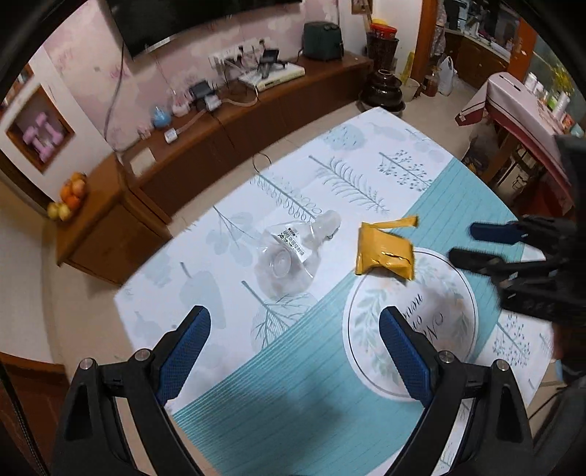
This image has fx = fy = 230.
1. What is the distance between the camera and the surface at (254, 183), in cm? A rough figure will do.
roughly 35cm
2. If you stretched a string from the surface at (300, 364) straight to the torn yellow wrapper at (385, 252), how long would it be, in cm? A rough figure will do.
roughly 17cm
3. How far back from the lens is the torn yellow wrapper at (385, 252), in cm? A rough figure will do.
roughly 26cm
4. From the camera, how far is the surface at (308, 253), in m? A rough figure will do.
roughly 0.29m
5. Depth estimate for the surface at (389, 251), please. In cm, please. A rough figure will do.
roughly 25cm
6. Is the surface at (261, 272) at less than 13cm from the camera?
nope
